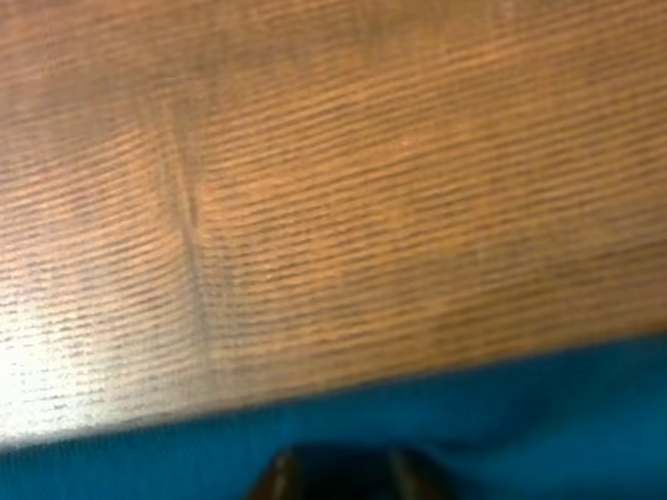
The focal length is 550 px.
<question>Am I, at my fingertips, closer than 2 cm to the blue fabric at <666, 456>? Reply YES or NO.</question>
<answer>NO</answer>
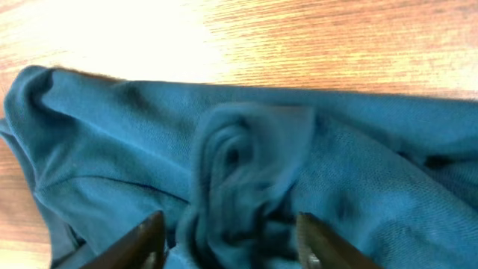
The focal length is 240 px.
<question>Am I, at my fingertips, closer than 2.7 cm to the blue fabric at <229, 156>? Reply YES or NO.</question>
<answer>NO</answer>
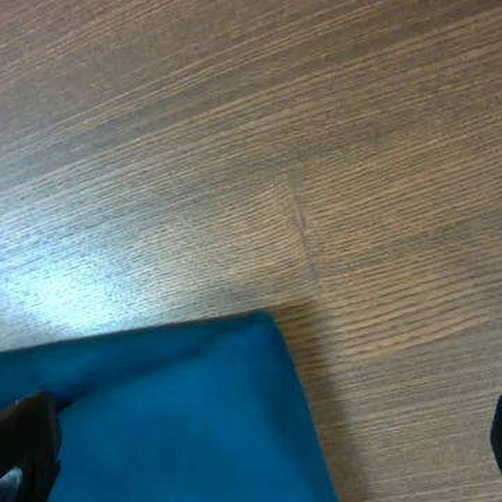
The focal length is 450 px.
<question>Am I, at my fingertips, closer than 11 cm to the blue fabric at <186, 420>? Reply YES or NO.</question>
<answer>NO</answer>
